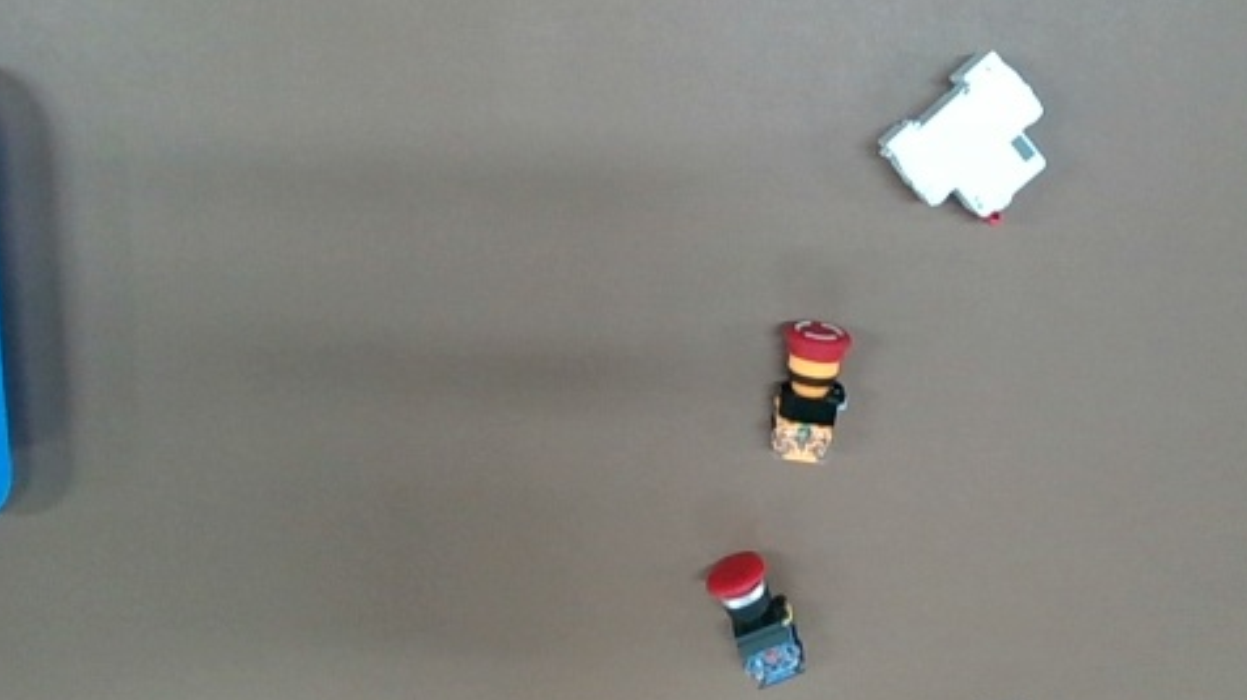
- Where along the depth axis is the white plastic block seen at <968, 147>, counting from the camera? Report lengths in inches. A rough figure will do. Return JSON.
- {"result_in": 21}
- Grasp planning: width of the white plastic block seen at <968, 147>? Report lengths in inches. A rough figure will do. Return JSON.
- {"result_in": 3}
